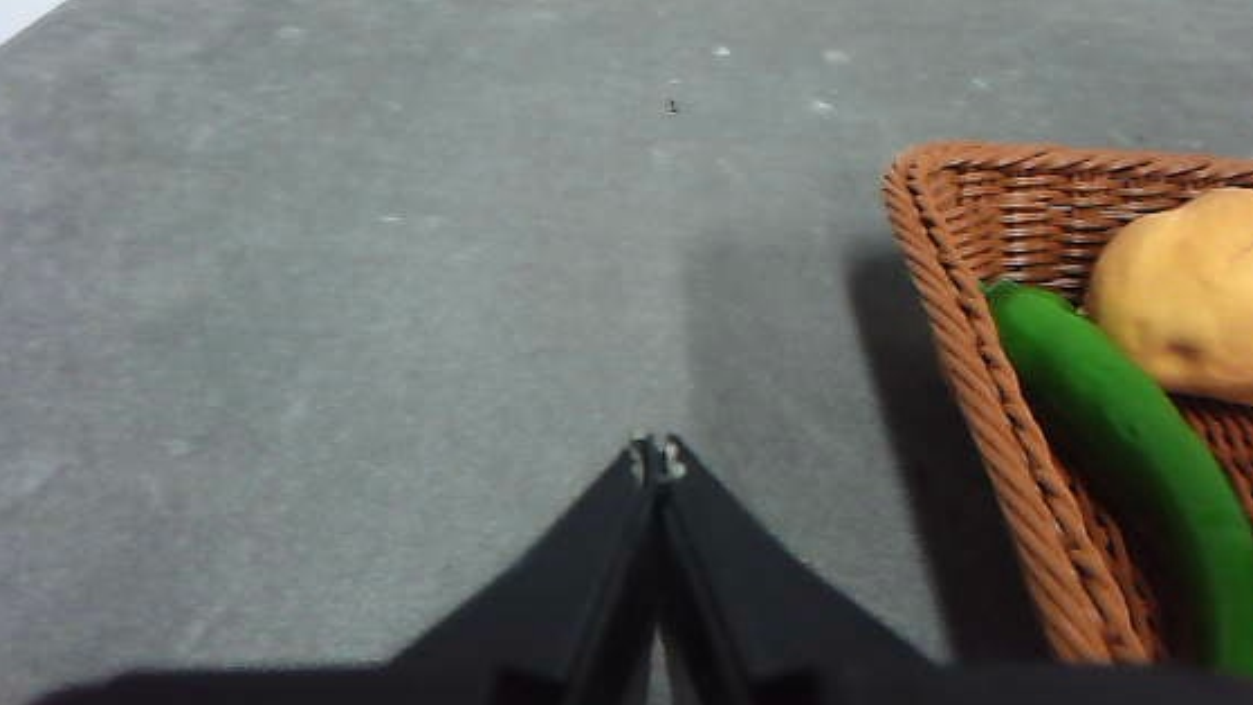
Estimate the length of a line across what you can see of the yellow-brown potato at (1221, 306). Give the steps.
Physical size ≈ 6.4 cm
Edges: (1221, 189), (1221, 398)
Size in pixels = 398 − 189 = 209 px
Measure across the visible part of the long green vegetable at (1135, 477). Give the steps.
Physical size ≈ 3.0 cm
Edges: (1102, 500), (1198, 437)
Size in pixels = √((1198 − 1102)² + (500 − 437)²) = 115 px
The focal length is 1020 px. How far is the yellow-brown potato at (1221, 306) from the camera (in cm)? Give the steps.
Depth = focal length × physical size ÷ size in pixels = 1020 × 6.4 ÷ 209 = 31.2 cm
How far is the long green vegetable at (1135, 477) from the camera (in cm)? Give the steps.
Depth = focal length × physical size ÷ size in pixels = 1020 × 3.0 ÷ 115 = 26.6 cm
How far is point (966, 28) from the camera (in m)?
0.655
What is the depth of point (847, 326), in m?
0.372
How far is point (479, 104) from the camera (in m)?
0.508
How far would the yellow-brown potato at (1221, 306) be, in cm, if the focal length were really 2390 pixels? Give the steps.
Depth = focal length × physical size ÷ size in pixels = 2390 × 6.4 ÷ 209 = 73.2 cm
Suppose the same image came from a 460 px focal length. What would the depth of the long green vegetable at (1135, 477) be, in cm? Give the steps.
Depth = focal length × physical size ÷ size in pixels = 460 × 3.0 ÷ 115 = 12.0 cm
